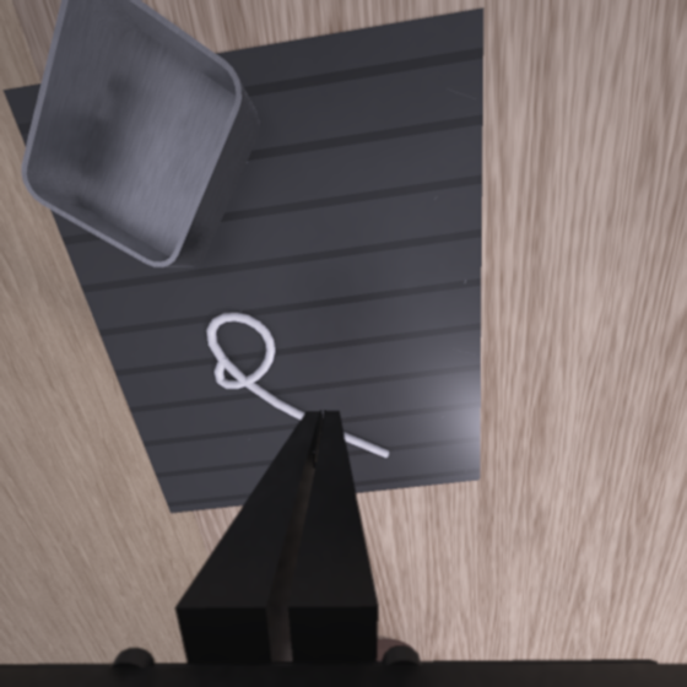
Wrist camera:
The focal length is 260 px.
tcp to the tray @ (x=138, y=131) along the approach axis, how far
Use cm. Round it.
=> approx. 10 centimetres
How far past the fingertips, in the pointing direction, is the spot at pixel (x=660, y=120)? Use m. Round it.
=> approx. 0.11 metres
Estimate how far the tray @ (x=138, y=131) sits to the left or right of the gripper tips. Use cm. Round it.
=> 14 centimetres to the left
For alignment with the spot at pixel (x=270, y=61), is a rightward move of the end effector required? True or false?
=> false
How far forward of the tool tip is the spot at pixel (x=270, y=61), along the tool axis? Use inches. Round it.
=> approx. 4 inches
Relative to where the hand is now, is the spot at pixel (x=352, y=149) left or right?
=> right
